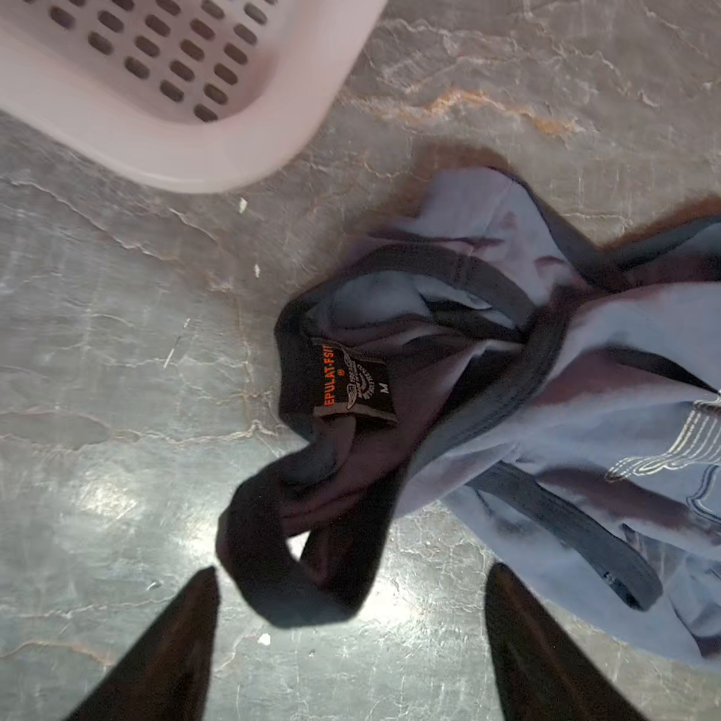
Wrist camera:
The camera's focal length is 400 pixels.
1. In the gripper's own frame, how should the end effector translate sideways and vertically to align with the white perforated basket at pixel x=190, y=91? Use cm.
Left by 7 centimeters, then up by 11 centimeters
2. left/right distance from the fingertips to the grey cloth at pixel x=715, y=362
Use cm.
Right by 19 centimeters
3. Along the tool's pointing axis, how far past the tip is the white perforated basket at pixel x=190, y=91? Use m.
0.15 meters
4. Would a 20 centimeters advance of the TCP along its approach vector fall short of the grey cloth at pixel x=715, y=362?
No
